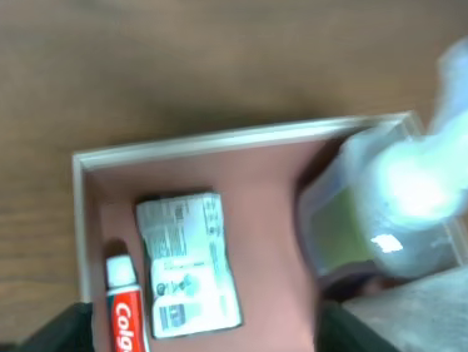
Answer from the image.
1. Lateral shift needed to align the end effector with the bottle near (401, 182)? Tell me briefly.
Something like 0.092 m right.
2. What is the projected distance from the fingertips to the bottle near (401, 182) along the approach direction? Tell me briefly.
Around 0.092 m to go.
3. Determine whether the toothpaste near (123, 276) is positioned to the right of the gripper in the frame. True or false?
false
4. Would a 0.09 m advance of the TCP along its approach vector fall short of the toothpaste near (123, 276)? True or false?
true
